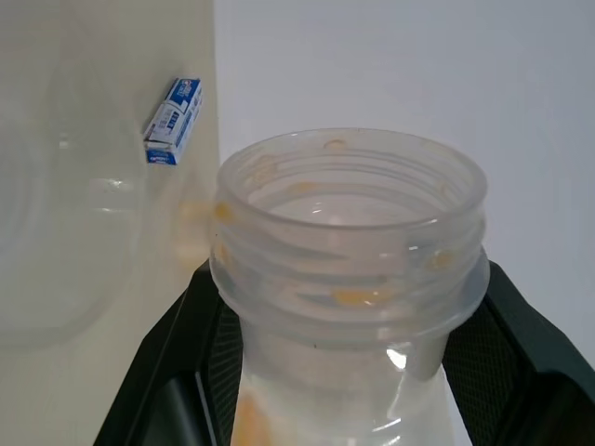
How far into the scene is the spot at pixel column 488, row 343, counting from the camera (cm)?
6.5

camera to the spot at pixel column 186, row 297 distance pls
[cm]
6.8

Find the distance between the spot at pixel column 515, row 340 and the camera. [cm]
6.1

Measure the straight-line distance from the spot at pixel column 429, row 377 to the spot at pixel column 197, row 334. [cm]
5.4

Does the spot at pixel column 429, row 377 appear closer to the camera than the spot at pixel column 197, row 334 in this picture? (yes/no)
No.

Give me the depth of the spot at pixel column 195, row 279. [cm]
7.1

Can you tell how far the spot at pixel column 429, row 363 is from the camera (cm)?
7.6

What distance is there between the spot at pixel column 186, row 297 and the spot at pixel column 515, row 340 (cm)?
5.8

